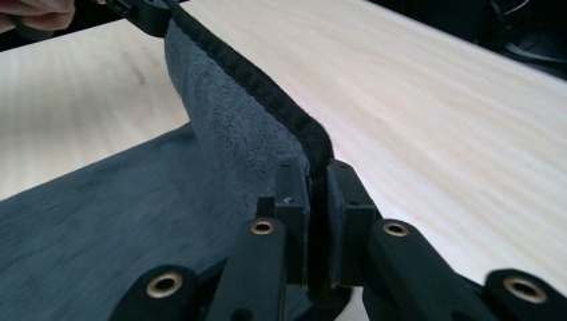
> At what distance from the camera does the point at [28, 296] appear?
6.6 in.
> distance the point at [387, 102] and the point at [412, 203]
4.4 in.
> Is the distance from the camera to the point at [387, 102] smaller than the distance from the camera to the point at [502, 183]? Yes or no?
No.
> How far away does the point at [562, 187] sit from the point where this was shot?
7.9 in.
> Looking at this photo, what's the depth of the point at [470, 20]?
47.4 in.
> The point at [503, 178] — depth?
8.2 in.
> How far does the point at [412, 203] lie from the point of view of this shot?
7.9 in.
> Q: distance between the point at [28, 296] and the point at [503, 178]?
12.5 in.
